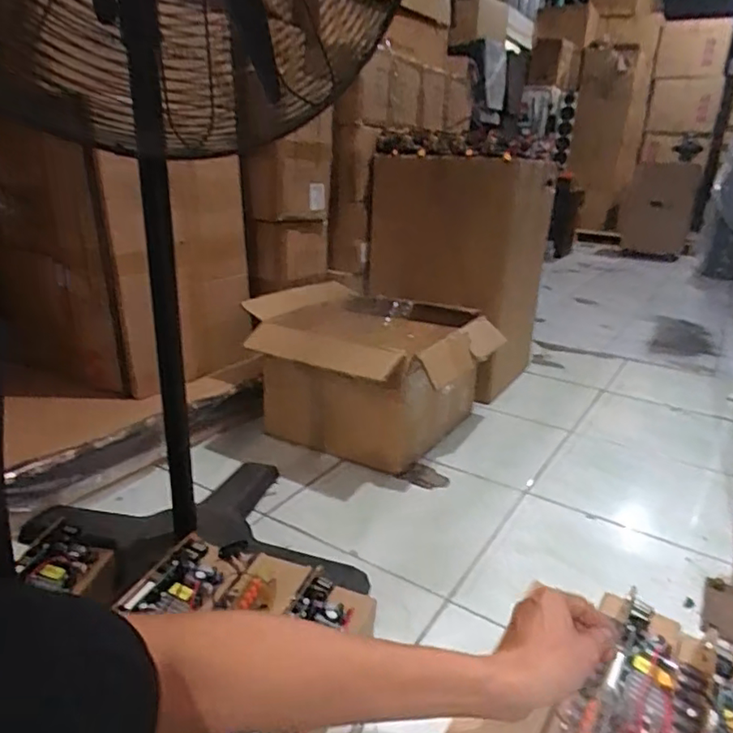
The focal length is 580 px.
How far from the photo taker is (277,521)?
1140mm

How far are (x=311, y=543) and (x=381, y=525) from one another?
14.6 centimetres

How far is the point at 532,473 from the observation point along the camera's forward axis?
1318 mm

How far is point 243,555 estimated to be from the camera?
2.972ft

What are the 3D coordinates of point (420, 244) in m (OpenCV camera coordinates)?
(0.163, -0.369, 1.740)

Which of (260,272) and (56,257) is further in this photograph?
(260,272)

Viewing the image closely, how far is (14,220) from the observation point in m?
1.325

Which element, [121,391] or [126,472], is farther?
[121,391]

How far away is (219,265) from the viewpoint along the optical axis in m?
1.426

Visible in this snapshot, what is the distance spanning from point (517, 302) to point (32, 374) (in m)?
1.410

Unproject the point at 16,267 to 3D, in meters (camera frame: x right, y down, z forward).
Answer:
(-0.823, -0.232, 1.354)

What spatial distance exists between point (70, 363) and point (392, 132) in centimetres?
103.9

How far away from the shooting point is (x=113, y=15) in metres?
0.757

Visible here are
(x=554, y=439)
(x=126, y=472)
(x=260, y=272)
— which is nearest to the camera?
(x=126, y=472)

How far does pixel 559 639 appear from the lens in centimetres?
42.7

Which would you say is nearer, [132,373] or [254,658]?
[254,658]

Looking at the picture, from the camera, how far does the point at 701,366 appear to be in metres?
2.113

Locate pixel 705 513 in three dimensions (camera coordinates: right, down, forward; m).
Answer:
(0.712, 0.309, 1.208)

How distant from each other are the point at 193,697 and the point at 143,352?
3.346 feet

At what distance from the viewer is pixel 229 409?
1421 millimetres

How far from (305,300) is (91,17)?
0.814 m

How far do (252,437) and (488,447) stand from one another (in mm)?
587

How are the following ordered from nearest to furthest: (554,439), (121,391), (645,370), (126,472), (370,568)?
(370,568)
(126,472)
(121,391)
(554,439)
(645,370)
